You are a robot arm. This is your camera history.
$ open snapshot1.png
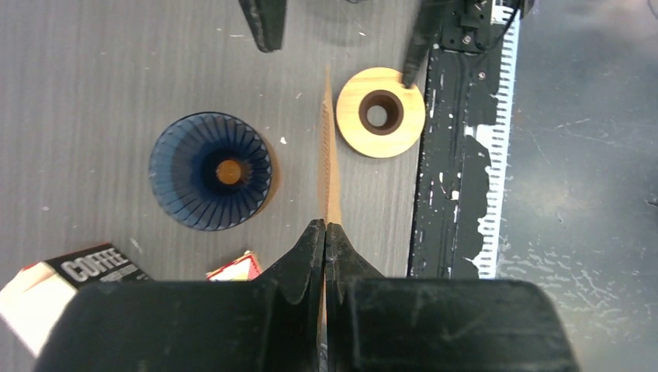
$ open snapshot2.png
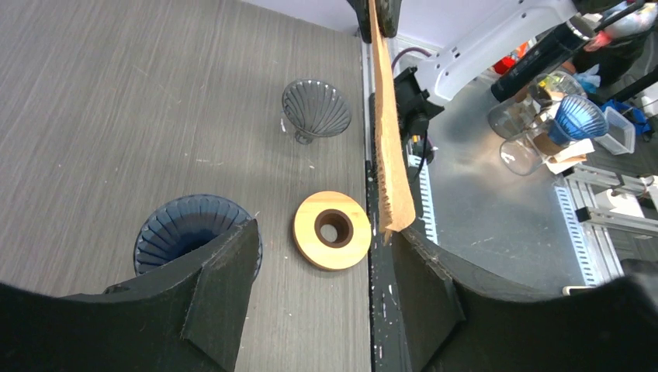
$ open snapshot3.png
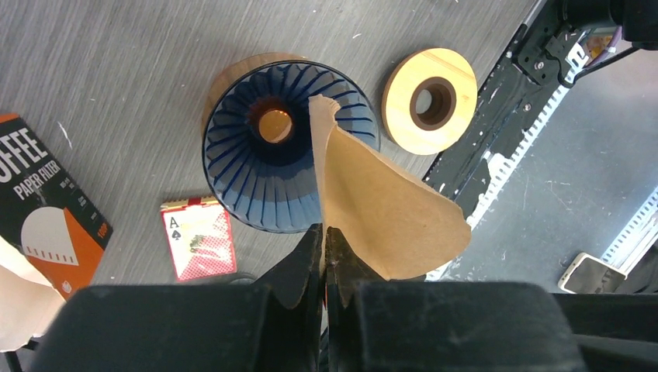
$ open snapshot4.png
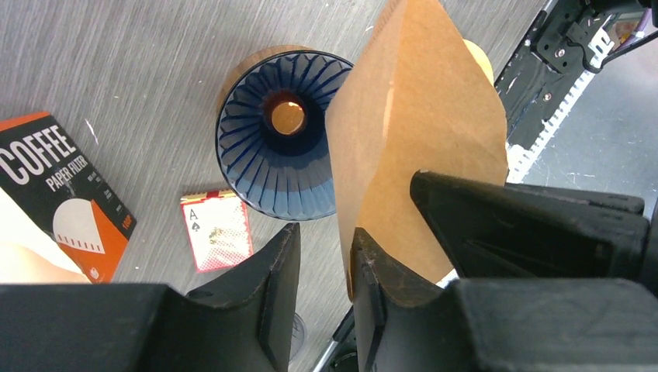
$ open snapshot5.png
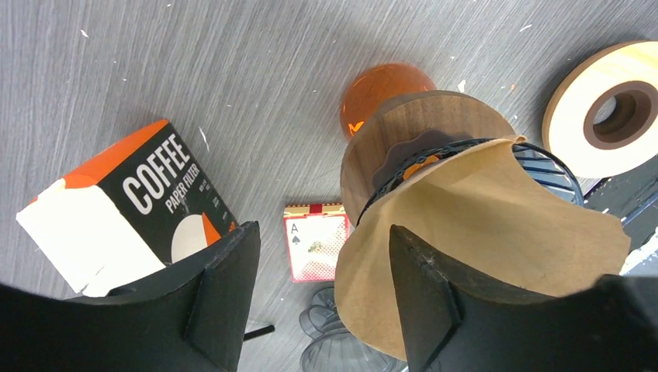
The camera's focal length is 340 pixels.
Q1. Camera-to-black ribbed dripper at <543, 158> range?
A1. about 12.8 cm

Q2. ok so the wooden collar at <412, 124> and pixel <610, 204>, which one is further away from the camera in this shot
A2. pixel <610, 204>

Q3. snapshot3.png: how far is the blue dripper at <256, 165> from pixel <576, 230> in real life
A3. about 61.8 cm

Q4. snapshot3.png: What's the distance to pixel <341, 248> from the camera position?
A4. about 10.6 cm

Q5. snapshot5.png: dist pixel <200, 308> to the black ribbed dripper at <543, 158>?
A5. about 13.0 cm

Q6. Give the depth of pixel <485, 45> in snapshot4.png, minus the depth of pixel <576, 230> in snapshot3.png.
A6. -19.3 cm

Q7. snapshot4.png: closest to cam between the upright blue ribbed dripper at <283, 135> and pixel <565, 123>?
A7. the upright blue ribbed dripper at <283, 135>

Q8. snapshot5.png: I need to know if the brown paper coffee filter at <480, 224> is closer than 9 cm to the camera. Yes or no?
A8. no

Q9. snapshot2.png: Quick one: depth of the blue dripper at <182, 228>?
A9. about 29.3 cm

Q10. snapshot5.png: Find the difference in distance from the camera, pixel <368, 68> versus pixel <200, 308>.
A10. about 20.9 cm

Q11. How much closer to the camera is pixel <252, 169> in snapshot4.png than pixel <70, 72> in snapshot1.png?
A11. 23.0 cm

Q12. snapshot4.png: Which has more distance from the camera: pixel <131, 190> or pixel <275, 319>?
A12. pixel <131, 190>

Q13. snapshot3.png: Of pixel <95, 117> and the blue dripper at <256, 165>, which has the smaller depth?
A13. the blue dripper at <256, 165>

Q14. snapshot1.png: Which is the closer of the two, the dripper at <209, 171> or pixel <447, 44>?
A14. the dripper at <209, 171>

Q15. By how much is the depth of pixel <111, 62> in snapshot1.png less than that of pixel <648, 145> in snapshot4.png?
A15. 8.8 cm

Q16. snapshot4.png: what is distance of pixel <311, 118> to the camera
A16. about 25.0 cm

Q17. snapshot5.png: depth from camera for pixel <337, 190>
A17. about 34.7 cm

